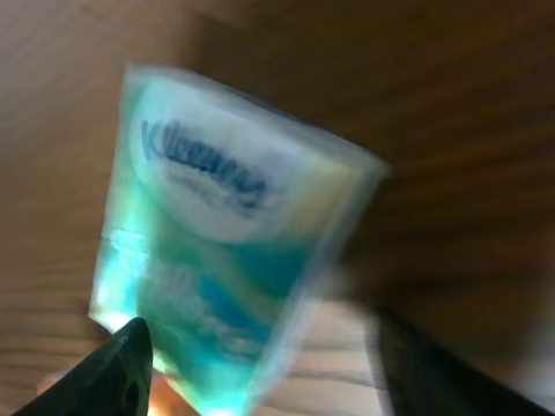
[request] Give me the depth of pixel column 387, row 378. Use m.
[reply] 0.088 m
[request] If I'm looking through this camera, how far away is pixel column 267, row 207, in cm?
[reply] 7.3 cm
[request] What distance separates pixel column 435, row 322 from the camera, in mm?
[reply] 92 mm
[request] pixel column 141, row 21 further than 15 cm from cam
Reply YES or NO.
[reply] NO
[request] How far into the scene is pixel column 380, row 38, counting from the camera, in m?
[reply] 0.082 m
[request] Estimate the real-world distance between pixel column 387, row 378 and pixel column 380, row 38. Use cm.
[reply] 7.6 cm
